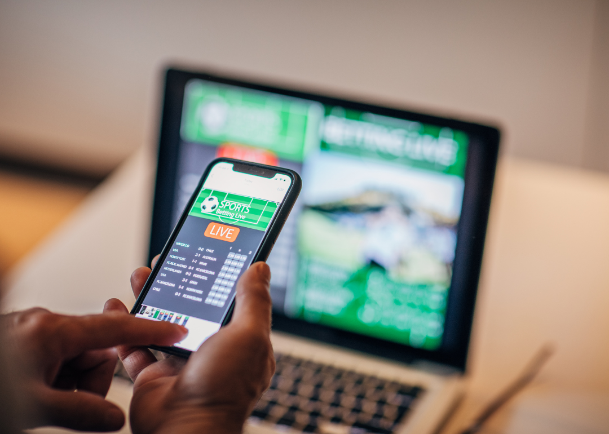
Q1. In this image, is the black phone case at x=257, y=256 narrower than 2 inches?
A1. no

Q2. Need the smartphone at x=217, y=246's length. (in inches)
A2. 5.7 inches

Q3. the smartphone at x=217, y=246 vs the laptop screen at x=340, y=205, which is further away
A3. the laptop screen

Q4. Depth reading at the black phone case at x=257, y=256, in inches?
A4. 17.7 inches

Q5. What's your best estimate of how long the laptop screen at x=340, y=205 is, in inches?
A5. 12.7 inches

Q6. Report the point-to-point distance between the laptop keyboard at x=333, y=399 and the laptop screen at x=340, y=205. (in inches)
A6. 7.1 inches

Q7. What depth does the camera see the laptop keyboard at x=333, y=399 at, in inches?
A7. 22.8 inches

